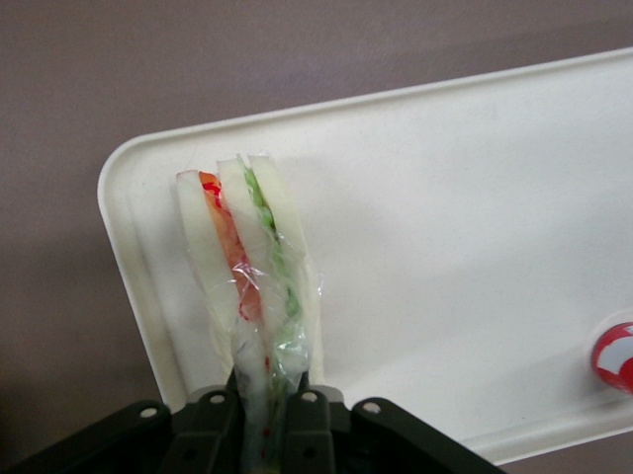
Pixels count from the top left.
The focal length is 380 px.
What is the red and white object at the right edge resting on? The white tray
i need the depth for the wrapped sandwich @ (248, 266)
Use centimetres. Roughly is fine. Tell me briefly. 15 centimetres.
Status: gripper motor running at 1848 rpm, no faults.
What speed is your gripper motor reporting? 1848 rpm
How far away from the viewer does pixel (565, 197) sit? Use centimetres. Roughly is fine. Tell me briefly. About 25 centimetres.
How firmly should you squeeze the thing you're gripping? Gently, so it isn't crushed
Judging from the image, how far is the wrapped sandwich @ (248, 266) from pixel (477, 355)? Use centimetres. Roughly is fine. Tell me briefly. About 19 centimetres, straight-line.
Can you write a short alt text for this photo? A black gripper holds a sandwich in clear wrap over a white tray.
